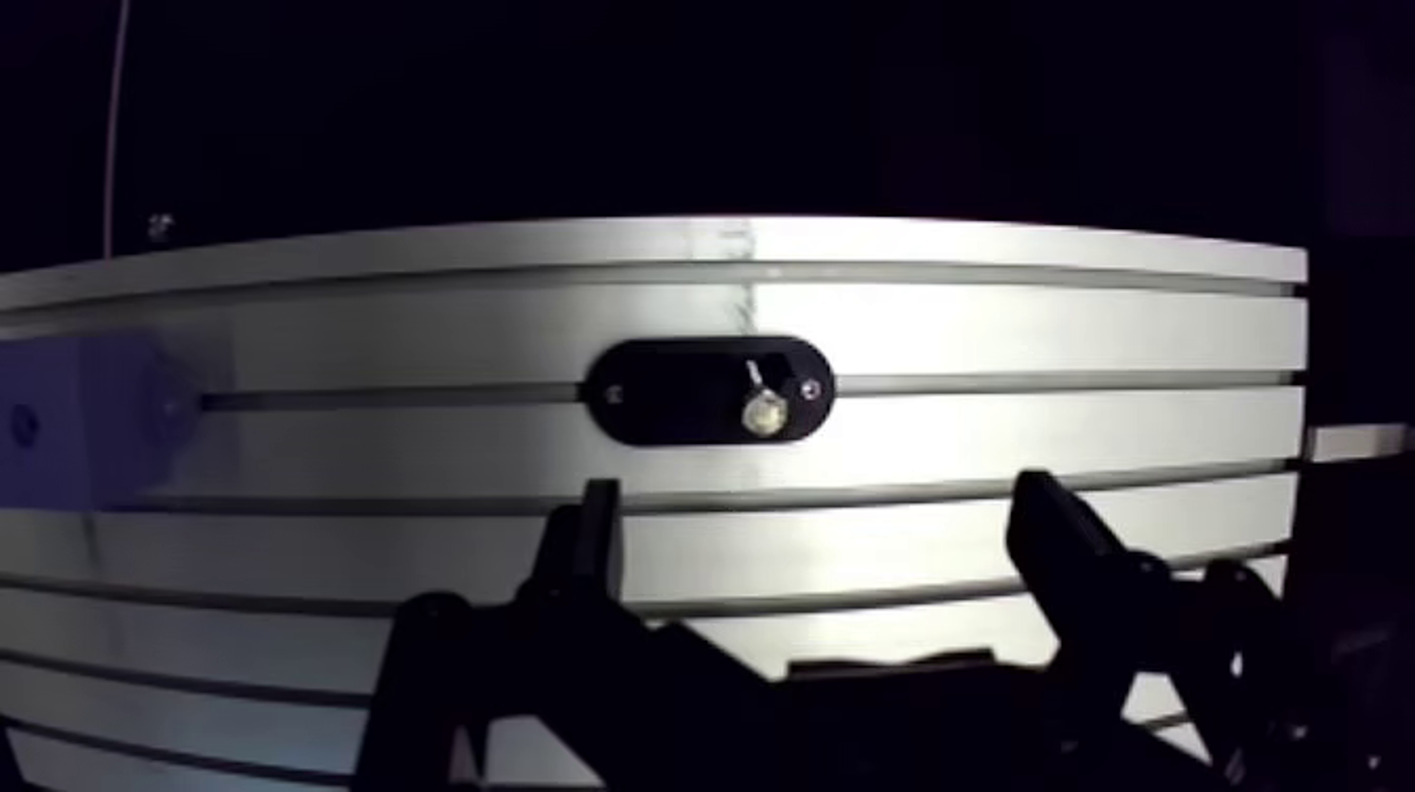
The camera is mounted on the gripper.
For the black oval plate at (662, 394), the width is 4.5 cm.
The object referred to as the black oval plate at (662, 394) is roughly 10.9 cm long.
From the slotted aluminium table at (990, 319) to the blue block at (74, 413) it is 40.3 cm.
The range from the camera to the black oval plate at (662, 394) is 33.6 cm.
The distance between the lens and the slotted aluminium table at (990, 319) is 34.8 cm.
The distance from the camera to the blue block at (74, 413) is 26.7 cm.
